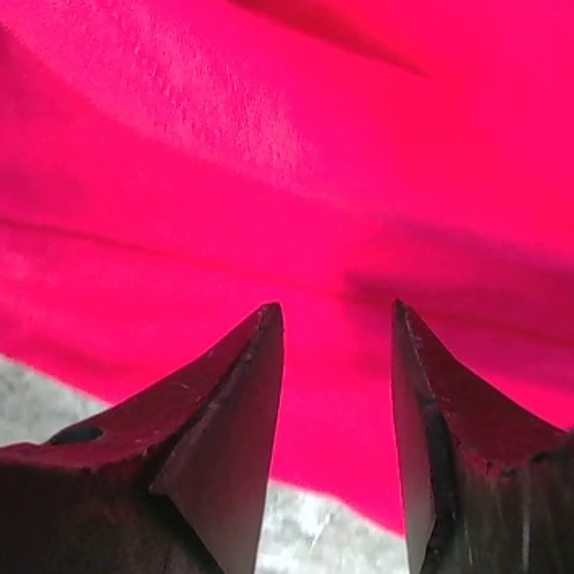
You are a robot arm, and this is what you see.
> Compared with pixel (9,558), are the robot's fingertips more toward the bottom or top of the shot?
Top.
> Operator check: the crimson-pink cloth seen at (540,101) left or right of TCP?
Right.
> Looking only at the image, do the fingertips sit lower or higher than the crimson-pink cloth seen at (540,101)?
Lower.
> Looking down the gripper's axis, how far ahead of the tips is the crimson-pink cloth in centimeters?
About 2.8 centimetres.
